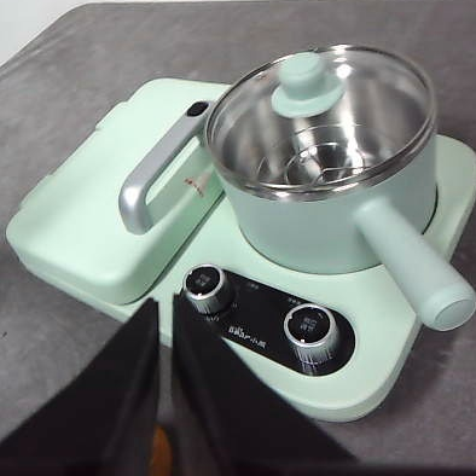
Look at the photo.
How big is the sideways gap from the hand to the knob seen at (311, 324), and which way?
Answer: right by 95mm
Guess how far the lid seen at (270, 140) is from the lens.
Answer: 424mm
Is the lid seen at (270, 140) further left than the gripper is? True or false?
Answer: false
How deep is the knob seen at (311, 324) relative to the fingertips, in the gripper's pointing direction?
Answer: 191mm
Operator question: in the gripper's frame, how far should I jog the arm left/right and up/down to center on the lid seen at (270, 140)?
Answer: right by 83mm, down by 50mm
